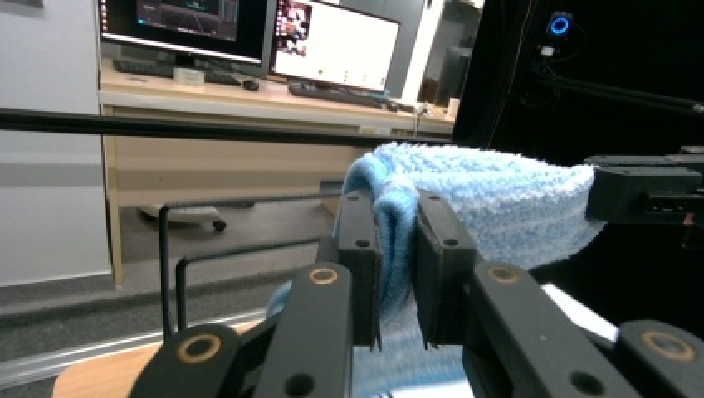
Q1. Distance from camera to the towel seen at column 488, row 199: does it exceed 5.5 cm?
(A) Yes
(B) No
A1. (A)

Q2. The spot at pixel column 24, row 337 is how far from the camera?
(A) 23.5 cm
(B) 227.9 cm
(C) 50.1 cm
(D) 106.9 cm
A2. (D)

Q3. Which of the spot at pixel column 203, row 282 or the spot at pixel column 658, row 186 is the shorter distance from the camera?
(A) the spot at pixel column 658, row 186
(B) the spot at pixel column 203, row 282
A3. (A)

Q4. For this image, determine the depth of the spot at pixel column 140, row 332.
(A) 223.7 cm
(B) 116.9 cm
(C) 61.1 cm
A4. (B)

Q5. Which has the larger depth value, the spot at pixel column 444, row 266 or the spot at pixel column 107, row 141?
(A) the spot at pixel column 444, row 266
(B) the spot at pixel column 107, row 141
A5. (B)

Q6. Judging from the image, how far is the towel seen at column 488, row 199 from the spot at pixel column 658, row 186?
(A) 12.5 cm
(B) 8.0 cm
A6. (B)

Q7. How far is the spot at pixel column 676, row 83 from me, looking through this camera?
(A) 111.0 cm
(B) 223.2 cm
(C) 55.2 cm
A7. (A)

